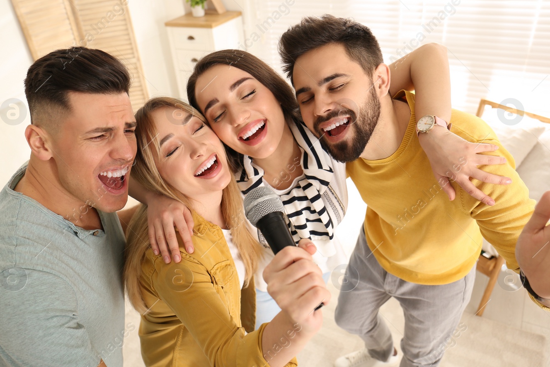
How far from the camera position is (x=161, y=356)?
1.30 meters

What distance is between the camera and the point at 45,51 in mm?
3479

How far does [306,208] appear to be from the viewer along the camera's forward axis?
1.43 m

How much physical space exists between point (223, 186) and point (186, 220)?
0.16m

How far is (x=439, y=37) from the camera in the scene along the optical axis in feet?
11.4

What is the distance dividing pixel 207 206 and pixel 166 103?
0.37 metres

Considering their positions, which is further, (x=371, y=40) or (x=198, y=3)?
(x=198, y=3)

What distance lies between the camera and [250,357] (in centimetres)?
87

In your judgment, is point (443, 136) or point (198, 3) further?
point (198, 3)

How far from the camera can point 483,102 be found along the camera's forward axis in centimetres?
259

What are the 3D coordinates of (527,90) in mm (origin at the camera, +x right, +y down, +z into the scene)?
(1982, -730, 3244)

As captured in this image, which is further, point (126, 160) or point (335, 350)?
point (335, 350)

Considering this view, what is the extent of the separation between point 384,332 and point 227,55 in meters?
1.43

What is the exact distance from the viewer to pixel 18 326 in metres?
0.94

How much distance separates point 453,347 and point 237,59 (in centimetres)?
183

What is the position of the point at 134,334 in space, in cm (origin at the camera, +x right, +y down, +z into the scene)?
(-84, 90, 235)

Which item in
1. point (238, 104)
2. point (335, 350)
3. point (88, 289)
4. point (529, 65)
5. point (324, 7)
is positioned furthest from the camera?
point (324, 7)

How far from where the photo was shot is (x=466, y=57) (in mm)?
3411

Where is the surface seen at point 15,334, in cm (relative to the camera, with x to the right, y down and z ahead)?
(-63, 36, 94)

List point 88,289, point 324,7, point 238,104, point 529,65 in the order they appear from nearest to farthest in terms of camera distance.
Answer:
point 88,289 → point 238,104 → point 529,65 → point 324,7

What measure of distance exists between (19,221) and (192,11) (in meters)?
3.80

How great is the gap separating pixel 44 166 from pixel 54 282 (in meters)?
0.33

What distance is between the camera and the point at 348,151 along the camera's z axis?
1.32 metres
